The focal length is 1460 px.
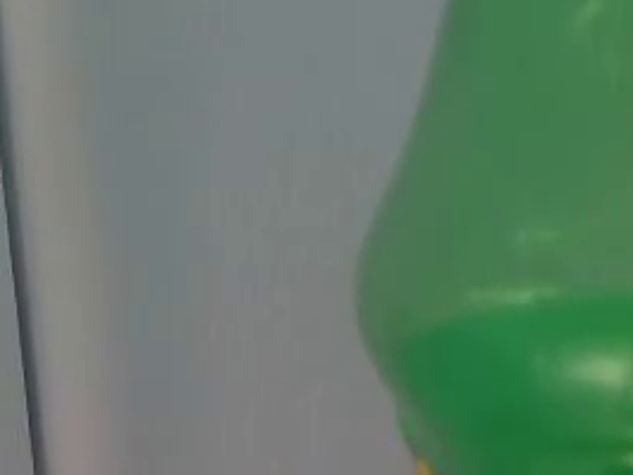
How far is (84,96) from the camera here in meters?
0.256

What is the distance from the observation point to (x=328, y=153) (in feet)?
0.952

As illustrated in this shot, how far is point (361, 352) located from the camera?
30.9 centimetres

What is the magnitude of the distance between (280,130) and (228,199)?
0.017m

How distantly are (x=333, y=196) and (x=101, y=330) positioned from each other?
0.182 feet

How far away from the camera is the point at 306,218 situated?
291 mm

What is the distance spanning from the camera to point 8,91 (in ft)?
0.813

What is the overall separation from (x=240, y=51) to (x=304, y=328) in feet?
0.198

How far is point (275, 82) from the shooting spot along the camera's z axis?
279mm

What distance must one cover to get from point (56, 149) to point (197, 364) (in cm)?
5.5

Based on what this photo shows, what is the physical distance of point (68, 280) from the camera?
26.3cm

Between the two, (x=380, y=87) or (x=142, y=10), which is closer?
(x=142, y=10)

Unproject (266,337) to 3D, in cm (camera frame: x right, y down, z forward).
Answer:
(-1.0, 2.0, 29.3)

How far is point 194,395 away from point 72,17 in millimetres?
79

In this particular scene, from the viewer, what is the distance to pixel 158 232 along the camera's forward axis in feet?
0.890

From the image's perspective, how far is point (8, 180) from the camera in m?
0.252

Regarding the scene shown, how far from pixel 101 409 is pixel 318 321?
0.051 metres

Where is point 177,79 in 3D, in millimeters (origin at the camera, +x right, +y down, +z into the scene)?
(-25, -29, 266)

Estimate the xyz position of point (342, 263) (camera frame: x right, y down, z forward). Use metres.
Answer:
(0.005, 0.005, 0.300)
